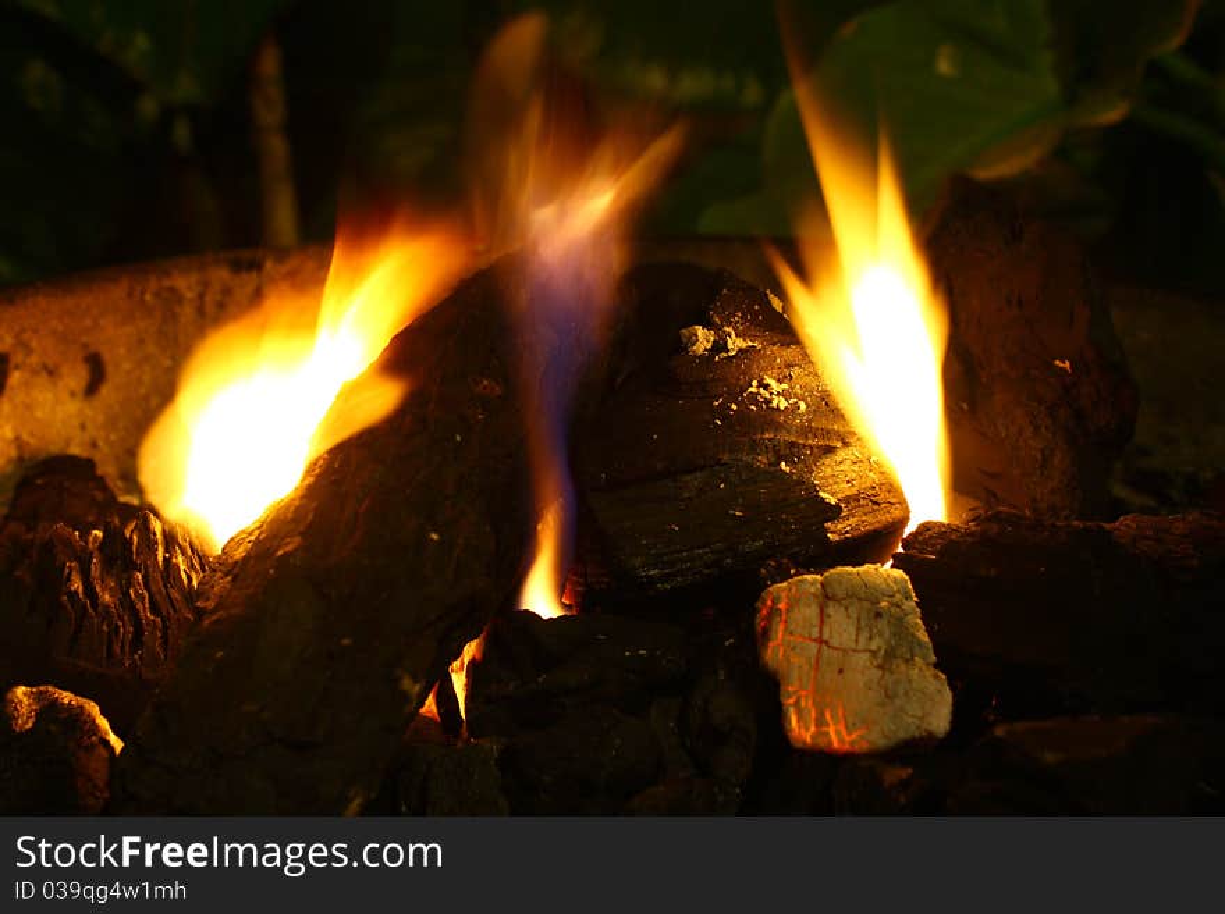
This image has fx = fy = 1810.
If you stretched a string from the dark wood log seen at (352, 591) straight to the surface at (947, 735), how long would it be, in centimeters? Approx. 15.0 centimeters
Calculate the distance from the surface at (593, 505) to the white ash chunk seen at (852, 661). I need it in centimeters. Approx. 8.5 centimeters
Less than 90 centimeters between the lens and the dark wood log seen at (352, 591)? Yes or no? Yes
